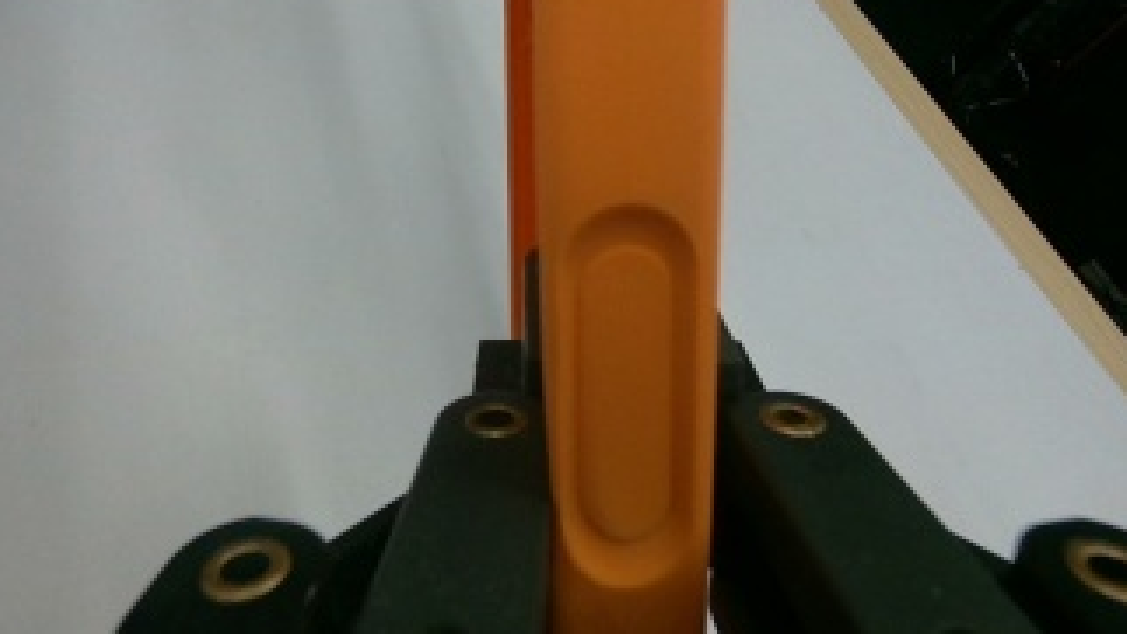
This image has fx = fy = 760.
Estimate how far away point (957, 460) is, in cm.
27.4
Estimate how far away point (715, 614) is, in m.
0.076
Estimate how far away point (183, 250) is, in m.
0.198
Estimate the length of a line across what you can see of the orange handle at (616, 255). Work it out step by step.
Real span ~ 1.3 cm
Opposite edges: (544, 255), (715, 255)
Span in the image = 715 - 544 = 171 px
